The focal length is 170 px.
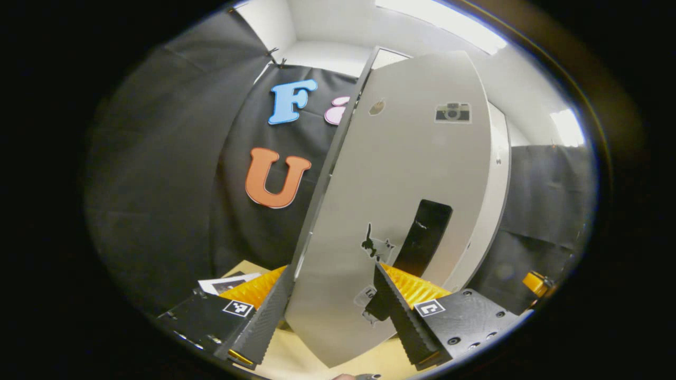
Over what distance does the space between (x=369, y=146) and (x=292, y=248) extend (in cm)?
79.3

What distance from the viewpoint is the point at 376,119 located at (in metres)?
0.250

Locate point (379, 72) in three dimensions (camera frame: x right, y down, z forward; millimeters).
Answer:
(94, -303, 269)

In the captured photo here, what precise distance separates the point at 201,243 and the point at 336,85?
49.46 inches

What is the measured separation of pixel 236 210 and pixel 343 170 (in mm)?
753

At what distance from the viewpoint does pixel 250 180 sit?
0.785m

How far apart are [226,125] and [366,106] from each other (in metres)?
0.736

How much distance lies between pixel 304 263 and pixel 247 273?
1.996ft

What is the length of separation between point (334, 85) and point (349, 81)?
0.344 ft

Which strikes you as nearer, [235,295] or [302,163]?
[235,295]

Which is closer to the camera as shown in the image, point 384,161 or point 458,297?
point 458,297

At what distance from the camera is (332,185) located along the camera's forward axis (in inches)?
11.80

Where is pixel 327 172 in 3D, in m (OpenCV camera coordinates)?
(-0.018, -0.043, 0.309)

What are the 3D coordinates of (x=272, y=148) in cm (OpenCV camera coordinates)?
(-32.8, -26.1, 79.0)

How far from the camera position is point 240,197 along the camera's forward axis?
0.781 meters

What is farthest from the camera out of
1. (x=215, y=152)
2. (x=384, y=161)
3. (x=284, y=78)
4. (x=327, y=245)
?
(x=284, y=78)

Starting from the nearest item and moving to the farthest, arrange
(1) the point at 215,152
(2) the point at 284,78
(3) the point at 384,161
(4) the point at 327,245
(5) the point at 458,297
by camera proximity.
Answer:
(5) the point at 458,297
(3) the point at 384,161
(4) the point at 327,245
(1) the point at 215,152
(2) the point at 284,78

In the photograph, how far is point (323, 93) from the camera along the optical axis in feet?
2.597

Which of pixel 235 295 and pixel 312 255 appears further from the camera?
pixel 312 255

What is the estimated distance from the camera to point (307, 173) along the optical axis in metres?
0.829

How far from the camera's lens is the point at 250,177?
784mm

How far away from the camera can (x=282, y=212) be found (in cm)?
82.9

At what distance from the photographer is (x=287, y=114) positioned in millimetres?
776
